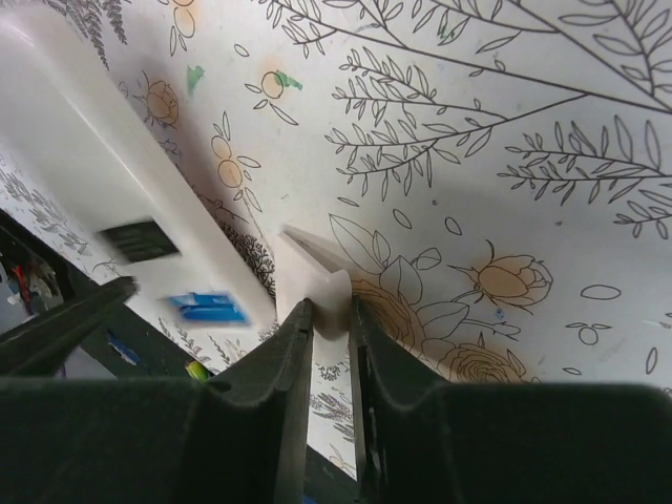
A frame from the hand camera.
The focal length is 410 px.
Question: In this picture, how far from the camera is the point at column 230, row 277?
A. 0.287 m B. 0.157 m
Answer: B

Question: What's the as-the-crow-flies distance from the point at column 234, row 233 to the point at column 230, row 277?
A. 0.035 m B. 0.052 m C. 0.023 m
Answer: C

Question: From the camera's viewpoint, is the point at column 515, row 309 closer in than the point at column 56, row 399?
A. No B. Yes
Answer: A

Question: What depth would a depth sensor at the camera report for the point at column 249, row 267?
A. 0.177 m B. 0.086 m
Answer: A

